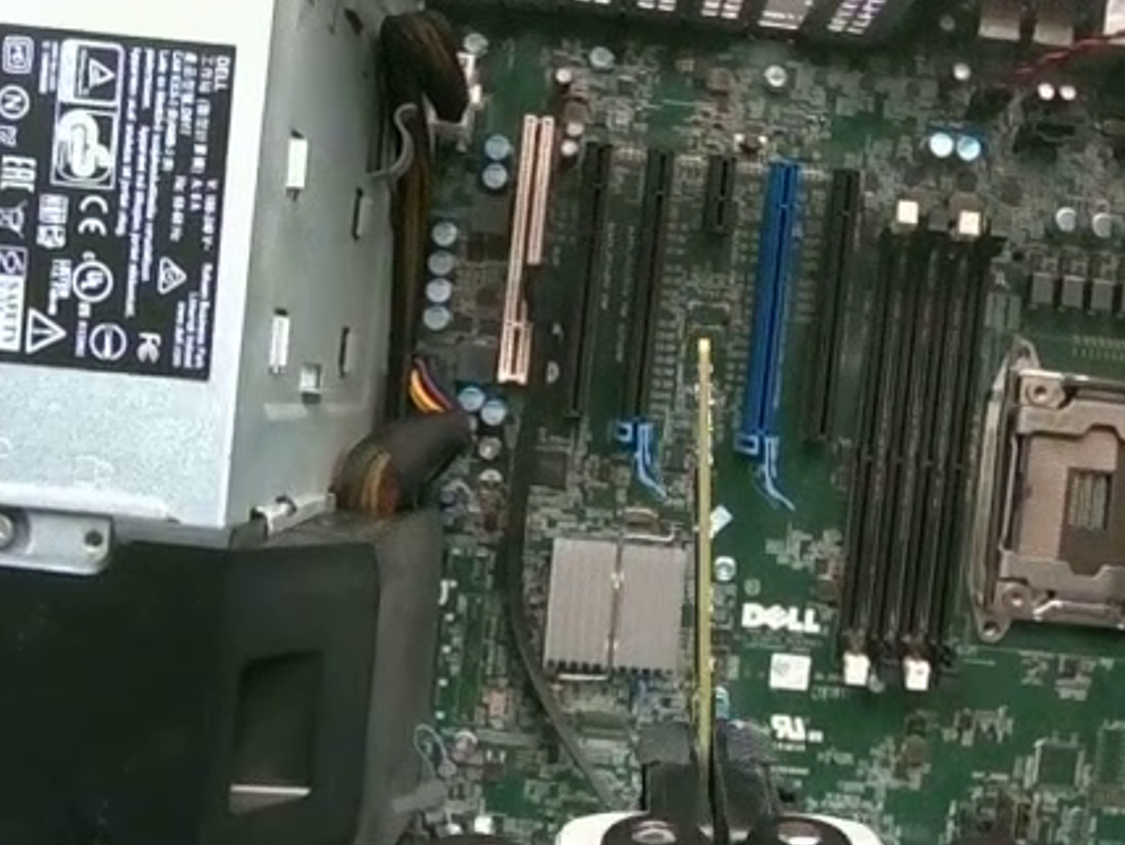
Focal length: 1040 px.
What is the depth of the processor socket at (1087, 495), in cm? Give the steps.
Physical span: about 8.2 cm
Endpoints: (1077, 623), (1097, 379)
Span in pixels = sqrt((1097 - 1077)^2 + (623 - 379)^2) = 245 px
Depth = focal length * physical span / span in pixels = 1040 * 8.2 / 245 = 34.8 cm
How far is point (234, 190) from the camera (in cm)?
19.7
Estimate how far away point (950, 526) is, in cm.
34.6
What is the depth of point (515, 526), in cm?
34.1
